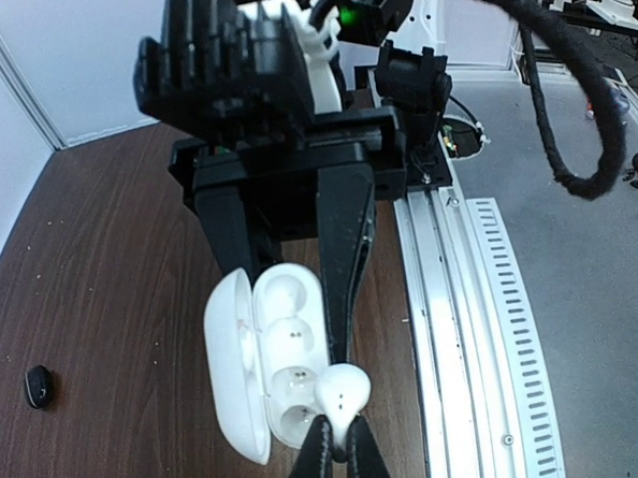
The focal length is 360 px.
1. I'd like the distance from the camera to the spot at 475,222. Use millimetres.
About 396 millimetres.
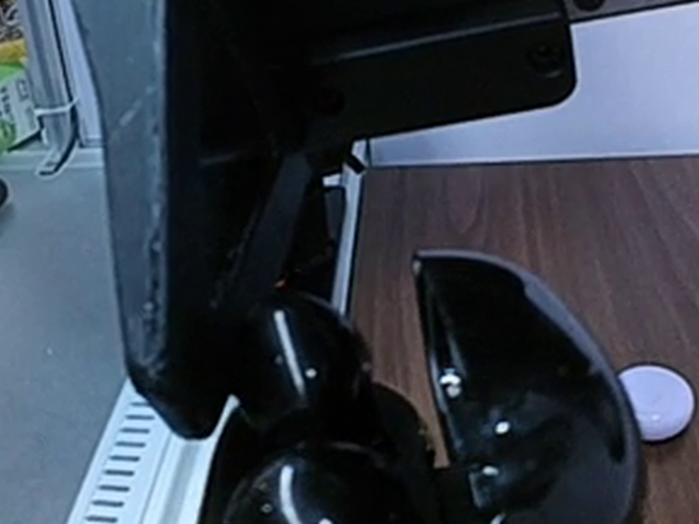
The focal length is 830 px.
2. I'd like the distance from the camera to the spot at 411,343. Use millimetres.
About 511 millimetres.
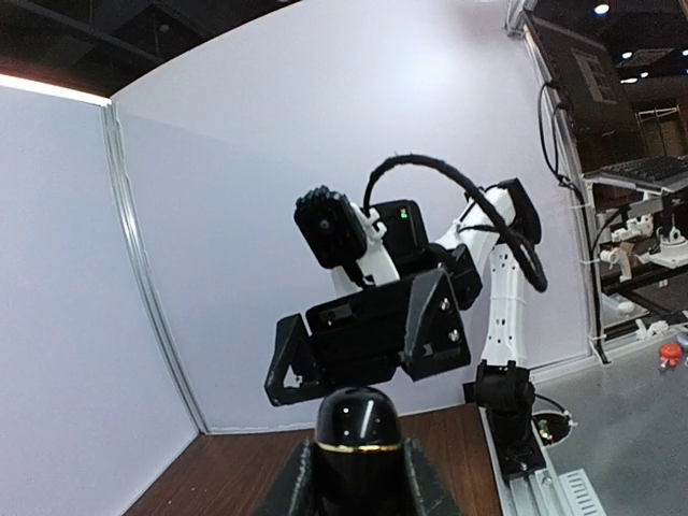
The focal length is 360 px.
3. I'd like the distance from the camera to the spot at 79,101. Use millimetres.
About 702 millimetres.
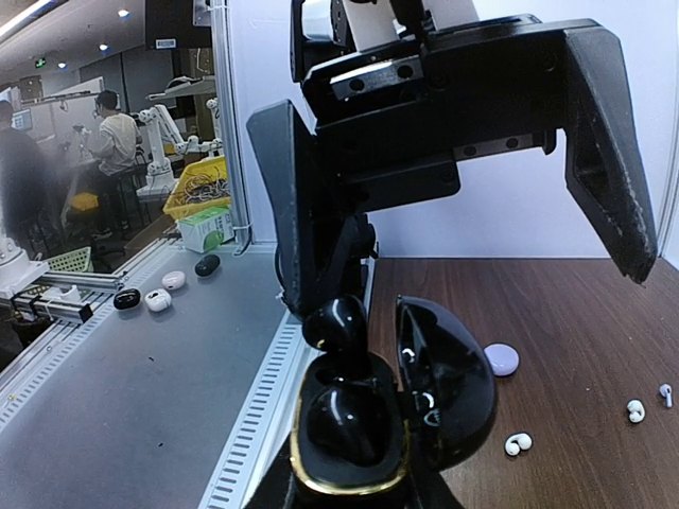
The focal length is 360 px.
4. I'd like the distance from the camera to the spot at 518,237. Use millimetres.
About 694 millimetres.
